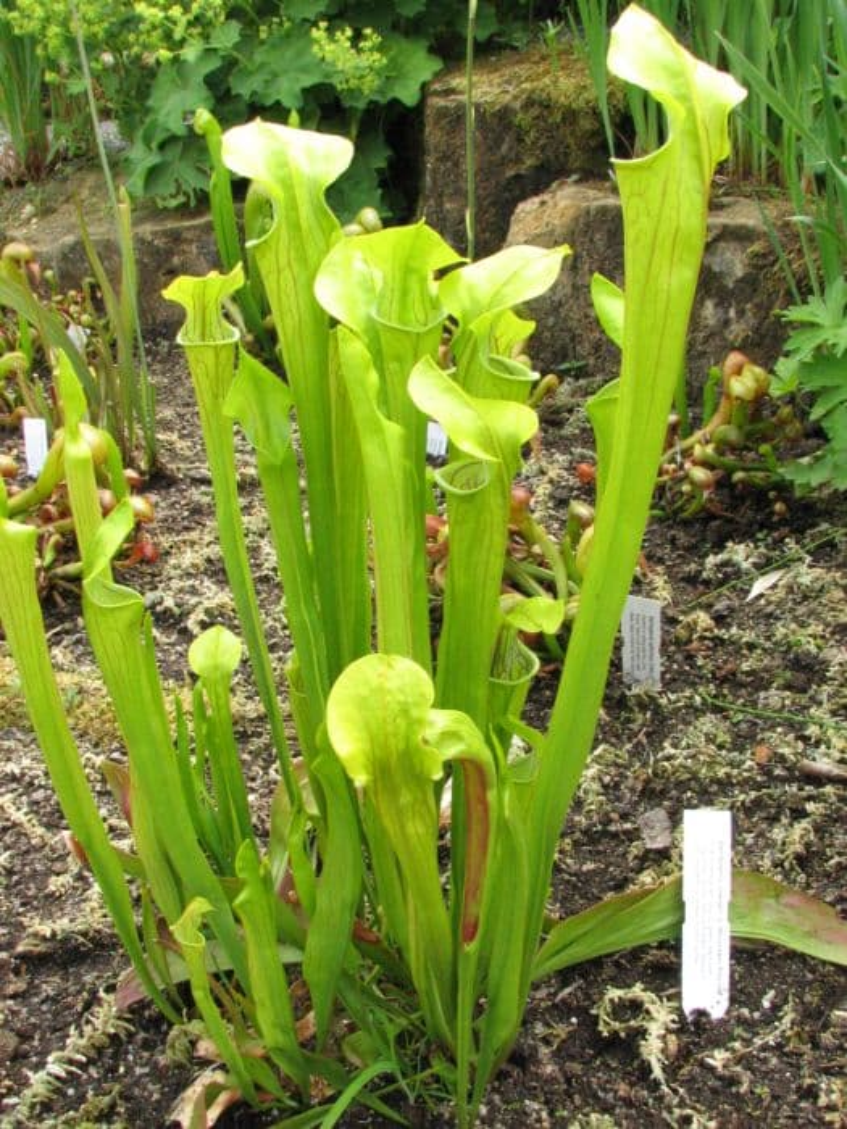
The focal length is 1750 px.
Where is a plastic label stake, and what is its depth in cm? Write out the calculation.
Position in the image: (707, 910)
Endpoints: (705, 1010), (707, 808)
Apparent span = √((707 - 705)² + (1010 - 808)²) = 202 px
Physical span ≈ 10.8 cm
Depth = focal length × physical span / apparent span = 1750 × 10.8 / 202 = 93.6 cm
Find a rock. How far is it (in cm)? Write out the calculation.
Position in the image: (600, 249)
Endpoints: (507, 242), (788, 304)
Apparent span = √((788 - 507)² + (304 - 242)²) = 288 px
Physical span ≈ 25.8 cm
Depth = focal length × physical span / apparent span = 1750 × 25.8 / 288 = 156.8 cm
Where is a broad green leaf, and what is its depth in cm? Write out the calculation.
Position in the image: (646, 392)
Endpoints: (525, 981), (686, 54)
Apparent span = √((686 - 525)² + (981 - 54)²) = 941 px
Physical span ≈ 40.9 cm
Depth = focal length × physical span / apparent span = 1750 × 40.9 / 941 = 76.1 cm
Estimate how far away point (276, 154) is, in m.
0.787
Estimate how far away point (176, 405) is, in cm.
168.8
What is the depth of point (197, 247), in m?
1.918
